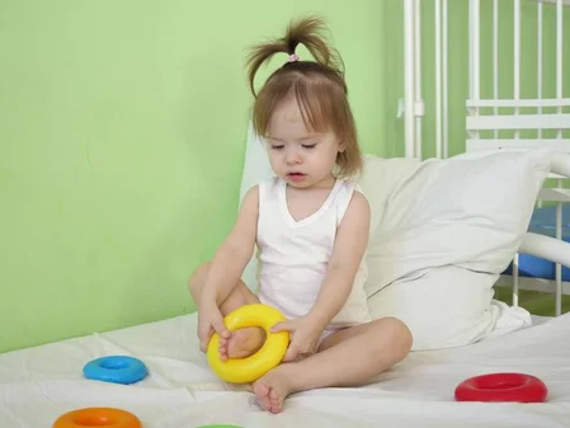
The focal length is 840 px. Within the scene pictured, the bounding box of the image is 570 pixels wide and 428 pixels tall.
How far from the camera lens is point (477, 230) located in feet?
5.49

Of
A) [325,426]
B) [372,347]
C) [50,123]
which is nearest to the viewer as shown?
[325,426]

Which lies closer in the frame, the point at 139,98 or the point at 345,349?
the point at 345,349

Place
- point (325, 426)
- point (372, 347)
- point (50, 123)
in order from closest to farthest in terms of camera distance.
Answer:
point (325, 426)
point (372, 347)
point (50, 123)

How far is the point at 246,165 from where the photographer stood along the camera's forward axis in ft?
6.35

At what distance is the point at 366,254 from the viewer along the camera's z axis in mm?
1688

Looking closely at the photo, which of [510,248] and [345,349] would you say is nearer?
[345,349]

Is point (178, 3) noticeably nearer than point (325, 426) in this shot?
No

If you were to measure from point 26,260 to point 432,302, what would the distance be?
0.79 m

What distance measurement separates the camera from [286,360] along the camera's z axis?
4.27 ft

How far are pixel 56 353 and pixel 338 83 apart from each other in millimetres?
708

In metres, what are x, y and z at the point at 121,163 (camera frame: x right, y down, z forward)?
(-0.34, -0.11, 1.76)

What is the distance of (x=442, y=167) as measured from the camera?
1.79 metres

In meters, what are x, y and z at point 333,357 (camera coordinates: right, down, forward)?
(0.07, 0.22, 1.30)

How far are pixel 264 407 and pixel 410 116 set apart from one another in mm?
1196

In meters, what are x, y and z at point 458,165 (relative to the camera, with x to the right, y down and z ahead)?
(0.36, -0.10, 1.76)

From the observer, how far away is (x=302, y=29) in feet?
4.99

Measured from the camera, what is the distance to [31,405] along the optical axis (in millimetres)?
1231

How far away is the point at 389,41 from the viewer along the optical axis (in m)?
2.34

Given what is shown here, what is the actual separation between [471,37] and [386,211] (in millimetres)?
636

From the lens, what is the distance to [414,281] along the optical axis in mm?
1646

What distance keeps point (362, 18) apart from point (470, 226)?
0.81 metres

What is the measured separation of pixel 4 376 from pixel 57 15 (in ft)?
2.30
